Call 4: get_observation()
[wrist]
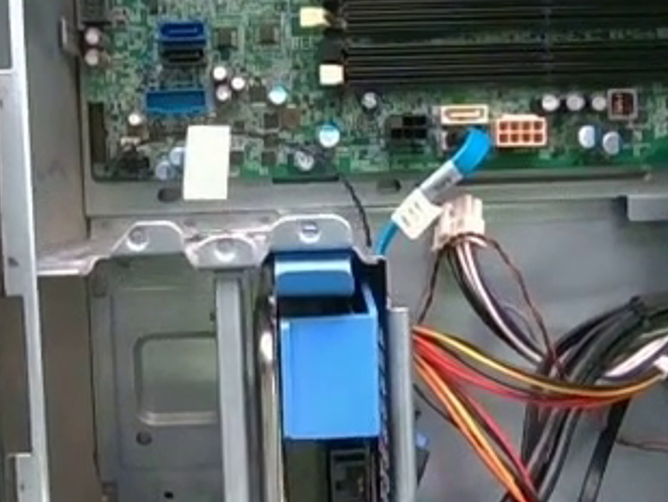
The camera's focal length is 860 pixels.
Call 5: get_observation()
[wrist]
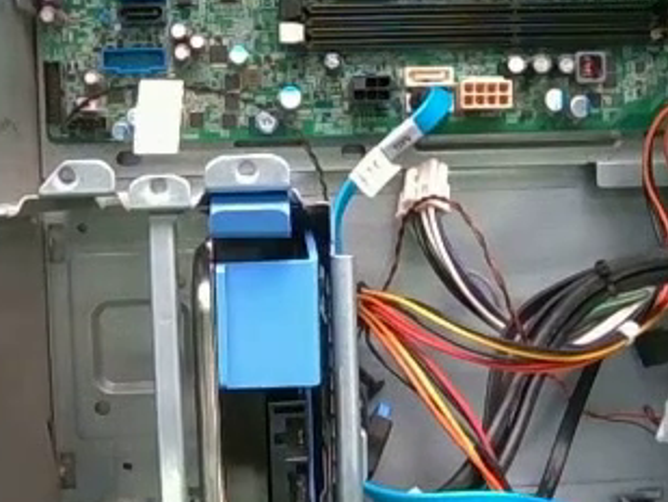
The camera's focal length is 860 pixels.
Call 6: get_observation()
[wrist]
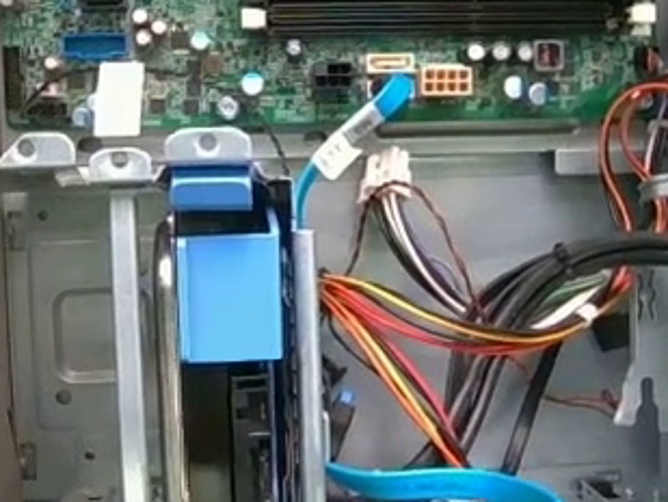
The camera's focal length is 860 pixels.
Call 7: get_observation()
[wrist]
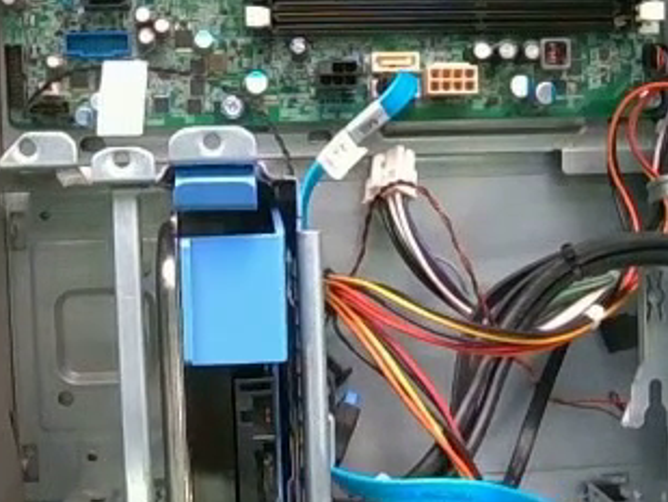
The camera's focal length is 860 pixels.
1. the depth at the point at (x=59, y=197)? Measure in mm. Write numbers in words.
Three hundred sixteen millimetres
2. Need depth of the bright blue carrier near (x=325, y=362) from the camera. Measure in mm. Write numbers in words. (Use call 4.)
One hundred eighty-three millimetres
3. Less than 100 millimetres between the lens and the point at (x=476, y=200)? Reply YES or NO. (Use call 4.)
NO
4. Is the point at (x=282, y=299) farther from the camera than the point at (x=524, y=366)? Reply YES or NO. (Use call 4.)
NO
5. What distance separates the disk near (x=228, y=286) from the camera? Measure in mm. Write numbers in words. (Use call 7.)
One hundred seventy-three millimetres
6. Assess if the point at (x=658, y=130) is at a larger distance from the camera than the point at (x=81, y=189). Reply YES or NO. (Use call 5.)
YES
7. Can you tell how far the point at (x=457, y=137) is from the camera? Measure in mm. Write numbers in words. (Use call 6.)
Three hundred thirty-one millimetres
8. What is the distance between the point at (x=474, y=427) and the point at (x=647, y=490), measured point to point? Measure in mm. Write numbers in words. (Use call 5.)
One hundred twenty-two millimetres
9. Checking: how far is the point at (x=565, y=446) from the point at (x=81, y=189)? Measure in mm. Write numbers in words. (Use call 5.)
Two hundred thirty millimetres
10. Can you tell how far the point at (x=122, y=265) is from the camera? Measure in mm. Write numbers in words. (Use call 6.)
One hundred seventy-five millimetres
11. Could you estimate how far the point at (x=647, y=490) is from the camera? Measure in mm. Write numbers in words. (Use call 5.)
Three hundred forty-eight millimetres
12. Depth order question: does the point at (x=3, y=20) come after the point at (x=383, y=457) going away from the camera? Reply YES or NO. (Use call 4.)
NO
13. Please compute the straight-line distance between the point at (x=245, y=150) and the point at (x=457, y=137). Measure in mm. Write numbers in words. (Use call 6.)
One hundred seventy-four millimetres
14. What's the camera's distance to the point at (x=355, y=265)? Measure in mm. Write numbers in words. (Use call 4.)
One hundred eighty-seven millimetres
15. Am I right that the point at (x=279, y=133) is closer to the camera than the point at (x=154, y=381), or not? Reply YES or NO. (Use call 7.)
NO
